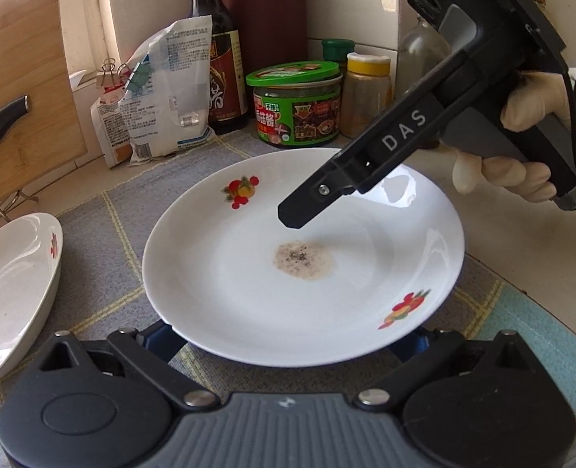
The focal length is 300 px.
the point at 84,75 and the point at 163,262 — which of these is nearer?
the point at 163,262

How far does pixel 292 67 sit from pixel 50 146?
10.87 inches

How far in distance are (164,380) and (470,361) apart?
0.311ft

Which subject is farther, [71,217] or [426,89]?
[71,217]

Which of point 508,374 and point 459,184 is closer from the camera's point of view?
point 508,374

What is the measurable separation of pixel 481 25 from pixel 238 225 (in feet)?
0.62

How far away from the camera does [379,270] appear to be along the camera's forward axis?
0.541 ft

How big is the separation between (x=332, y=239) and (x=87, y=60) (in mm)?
477

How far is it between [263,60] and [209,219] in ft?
0.83

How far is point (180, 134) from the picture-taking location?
0.30 metres

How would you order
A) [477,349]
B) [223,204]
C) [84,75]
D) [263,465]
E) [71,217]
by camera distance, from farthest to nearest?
1. [84,75]
2. [71,217]
3. [223,204]
4. [477,349]
5. [263,465]

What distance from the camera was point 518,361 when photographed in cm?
6.5

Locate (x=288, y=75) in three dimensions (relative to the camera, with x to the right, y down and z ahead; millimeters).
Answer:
(1, -156, 262)

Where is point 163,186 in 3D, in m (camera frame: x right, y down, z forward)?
(-0.120, -0.047, 0.268)

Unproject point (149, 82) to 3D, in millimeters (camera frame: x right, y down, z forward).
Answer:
(-151, -167, 269)

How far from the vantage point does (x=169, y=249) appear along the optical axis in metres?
0.16

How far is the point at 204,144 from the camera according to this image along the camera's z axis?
0.32m

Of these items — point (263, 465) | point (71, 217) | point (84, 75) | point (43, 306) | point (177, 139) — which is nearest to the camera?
point (263, 465)

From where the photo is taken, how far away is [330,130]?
305 millimetres

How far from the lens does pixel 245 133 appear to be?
336 mm

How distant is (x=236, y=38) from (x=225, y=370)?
334 millimetres

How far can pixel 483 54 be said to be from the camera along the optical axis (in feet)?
0.31

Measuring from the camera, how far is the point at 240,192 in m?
0.22
